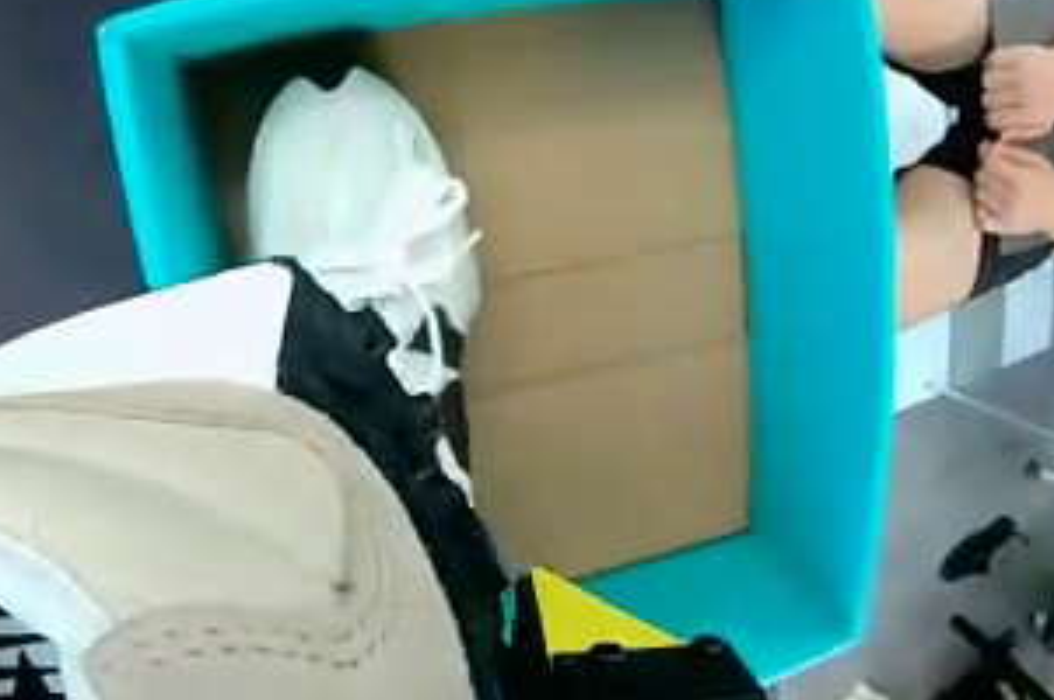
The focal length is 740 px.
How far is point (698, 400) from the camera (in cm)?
43.8
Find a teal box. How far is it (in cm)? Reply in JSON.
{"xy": [782, 589], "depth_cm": 40.3}
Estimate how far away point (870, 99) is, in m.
0.269
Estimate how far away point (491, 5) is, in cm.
33.9
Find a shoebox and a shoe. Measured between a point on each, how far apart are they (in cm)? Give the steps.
Shoebox: at (649, 99), depth: about 38.7 cm
Shoe: at (355, 194), depth: about 30.8 cm
Gap across the image: about 16.2 cm
Depth gap = 38.7 - 30.8 = 7.9 cm
Distance = sqrt(gap across the image^2 + depth gap^2) = sqrt(16.2^2 + 7.9^2) = 18.0 cm
